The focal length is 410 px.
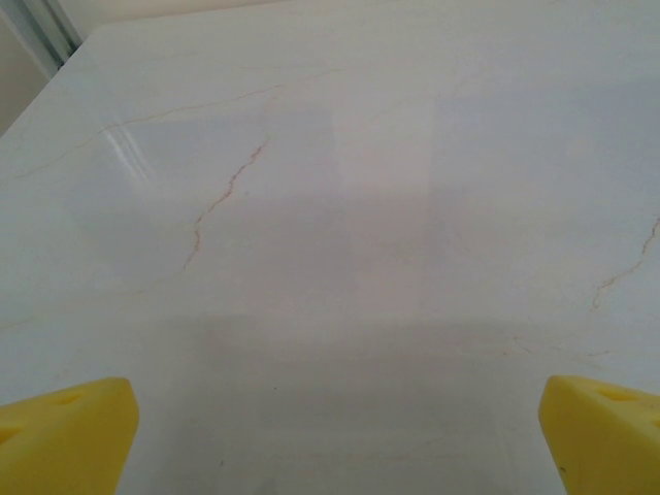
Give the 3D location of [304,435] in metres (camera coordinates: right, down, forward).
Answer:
(-0.009, 0.067, 0.143)

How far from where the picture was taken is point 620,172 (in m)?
0.198

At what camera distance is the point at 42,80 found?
40.2 centimetres

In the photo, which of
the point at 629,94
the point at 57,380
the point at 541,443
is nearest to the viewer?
the point at 541,443

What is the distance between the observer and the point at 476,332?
0.158 m

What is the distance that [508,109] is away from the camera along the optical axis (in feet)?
0.785

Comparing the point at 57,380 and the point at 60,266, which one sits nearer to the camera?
the point at 57,380

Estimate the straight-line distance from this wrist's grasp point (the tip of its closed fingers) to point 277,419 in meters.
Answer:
0.064

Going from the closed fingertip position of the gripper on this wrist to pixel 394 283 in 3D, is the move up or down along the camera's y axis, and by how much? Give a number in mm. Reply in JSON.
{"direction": "up", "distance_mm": 19}

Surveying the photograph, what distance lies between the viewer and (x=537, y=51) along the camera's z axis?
274mm

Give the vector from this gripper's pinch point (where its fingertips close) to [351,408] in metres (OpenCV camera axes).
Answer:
(0.006, 0.024, 0.053)

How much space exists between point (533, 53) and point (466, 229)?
16.7cm

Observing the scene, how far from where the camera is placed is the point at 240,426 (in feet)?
0.484

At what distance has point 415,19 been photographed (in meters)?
0.325

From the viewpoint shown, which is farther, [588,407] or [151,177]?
[151,177]

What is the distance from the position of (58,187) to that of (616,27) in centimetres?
38.7

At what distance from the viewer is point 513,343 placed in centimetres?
15.3

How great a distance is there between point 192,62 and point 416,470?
0.331 metres

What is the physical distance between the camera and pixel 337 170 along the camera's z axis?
22.6 centimetres

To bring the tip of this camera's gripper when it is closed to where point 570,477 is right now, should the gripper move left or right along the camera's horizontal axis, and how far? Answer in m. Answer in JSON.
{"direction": "right", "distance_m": 0.048}

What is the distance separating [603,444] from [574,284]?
4.20 inches

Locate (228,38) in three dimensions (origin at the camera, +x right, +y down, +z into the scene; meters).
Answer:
(-0.089, -0.181, 0.349)

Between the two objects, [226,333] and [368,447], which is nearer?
[368,447]

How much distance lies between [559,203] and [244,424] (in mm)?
170

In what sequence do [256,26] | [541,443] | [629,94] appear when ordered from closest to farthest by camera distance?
[541,443], [629,94], [256,26]

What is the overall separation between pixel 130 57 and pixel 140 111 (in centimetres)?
9.7

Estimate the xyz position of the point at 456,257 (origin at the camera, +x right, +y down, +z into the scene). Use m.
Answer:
(0.056, 0.005, 0.181)
